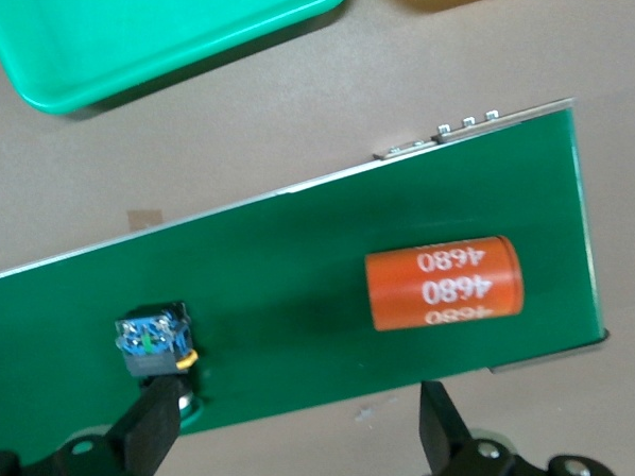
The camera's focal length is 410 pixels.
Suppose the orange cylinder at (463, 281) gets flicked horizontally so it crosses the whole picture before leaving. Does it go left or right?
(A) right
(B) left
(B)
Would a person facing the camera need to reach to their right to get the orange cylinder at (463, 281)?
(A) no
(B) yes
(A)
